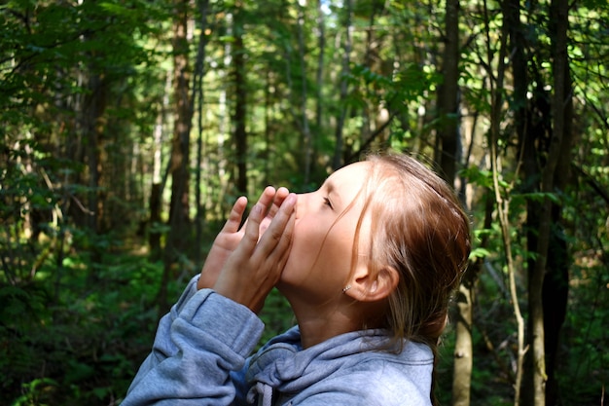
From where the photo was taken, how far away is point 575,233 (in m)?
4.38

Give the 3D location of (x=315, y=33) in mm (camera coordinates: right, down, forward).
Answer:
(360, -5447, 18234)

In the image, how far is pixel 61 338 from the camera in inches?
220

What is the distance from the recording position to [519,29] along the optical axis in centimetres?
299

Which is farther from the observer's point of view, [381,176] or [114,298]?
[114,298]

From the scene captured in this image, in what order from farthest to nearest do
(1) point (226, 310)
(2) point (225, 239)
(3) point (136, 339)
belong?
(3) point (136, 339) → (2) point (225, 239) → (1) point (226, 310)

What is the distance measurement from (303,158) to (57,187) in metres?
11.5

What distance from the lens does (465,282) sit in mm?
3258

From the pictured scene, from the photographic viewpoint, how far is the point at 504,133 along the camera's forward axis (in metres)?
3.50

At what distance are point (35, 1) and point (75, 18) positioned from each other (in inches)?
22.2

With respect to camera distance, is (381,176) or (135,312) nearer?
(381,176)

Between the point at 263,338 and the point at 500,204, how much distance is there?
4342 mm

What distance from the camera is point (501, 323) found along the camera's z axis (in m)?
5.27

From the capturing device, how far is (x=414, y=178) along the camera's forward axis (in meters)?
1.47

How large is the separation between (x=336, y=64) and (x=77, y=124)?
14287 mm

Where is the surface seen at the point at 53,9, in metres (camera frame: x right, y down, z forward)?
(-1.49, -1.15, 3.37)

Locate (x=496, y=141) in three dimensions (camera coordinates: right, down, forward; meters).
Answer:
(0.95, -0.30, 2.80)

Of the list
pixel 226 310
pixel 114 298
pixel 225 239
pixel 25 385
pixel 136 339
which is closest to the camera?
pixel 226 310

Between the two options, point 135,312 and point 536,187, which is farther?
point 135,312

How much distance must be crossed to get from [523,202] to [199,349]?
7.07 ft

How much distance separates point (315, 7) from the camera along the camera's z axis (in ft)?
51.8

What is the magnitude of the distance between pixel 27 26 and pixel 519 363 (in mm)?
3299

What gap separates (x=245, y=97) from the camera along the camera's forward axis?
14820 mm
